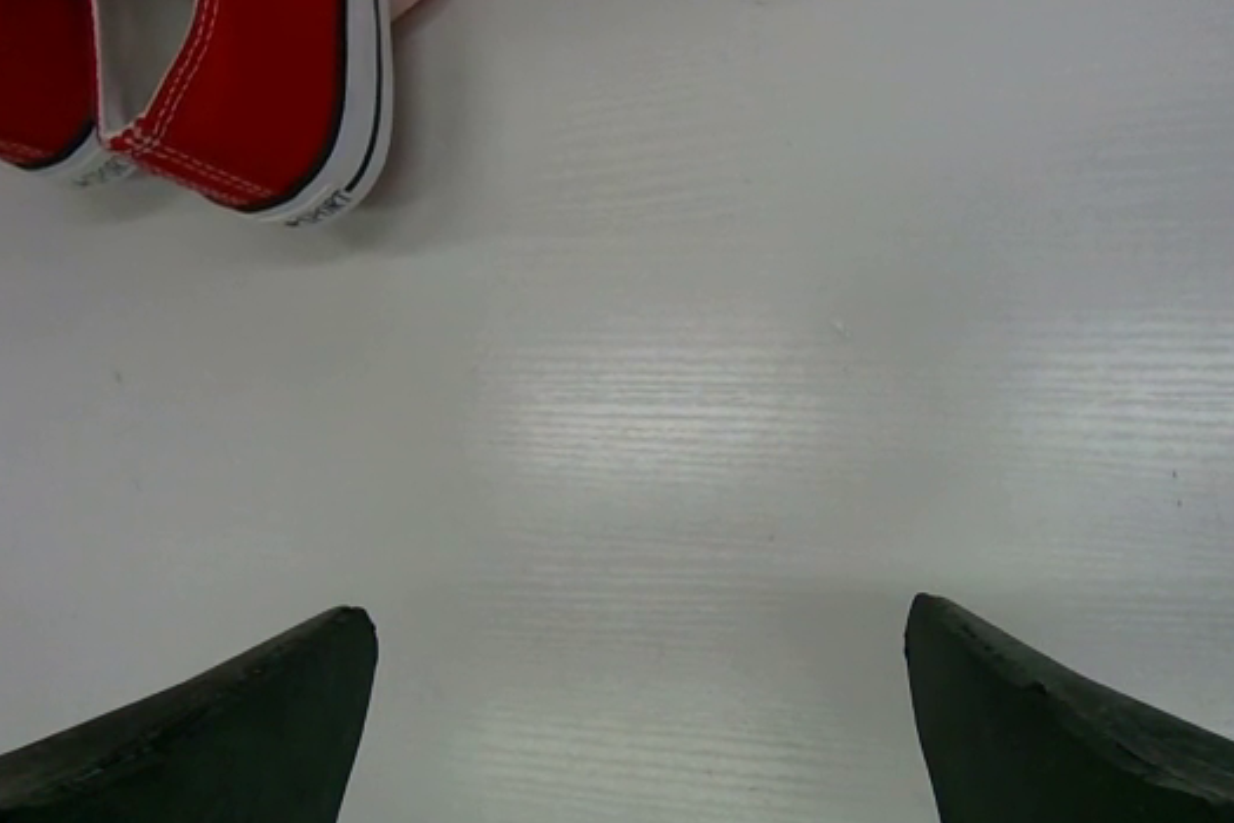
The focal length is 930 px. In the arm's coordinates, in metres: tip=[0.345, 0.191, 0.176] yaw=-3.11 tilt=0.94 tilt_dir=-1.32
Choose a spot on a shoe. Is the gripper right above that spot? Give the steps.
Shoe: pixel (245, 71)
Going straight down, the gripper lands at: (794, 578)
Gap right in the image ≈ -0.127 m
Gap up in the image ≈ 0.137 m
Image right, in the arm's axes = (cos(yaw), sin(yaw)) = (cos(-3.11), sin(-3.11)) = (-1.000, -0.032)
Image up, in the arm's axes = (-sin(yaw), cos(yaw)) = (0.032, -1.000)
Move = gap right · image right + gap up · image up = -0.127 · (-1.000, -0.032) + 0.137 · (0.032, -1.000) = (0.131, -0.133) m
Goal = tip + move = (0.345, 0.191) + (0.131, -0.133) = (0.476, 0.058) m
Length of the move = √(0.131² + (-0.133)²) = 0.187 m
Lined up (within 0.02 m)? 0.187 ≥ 0.02, so no
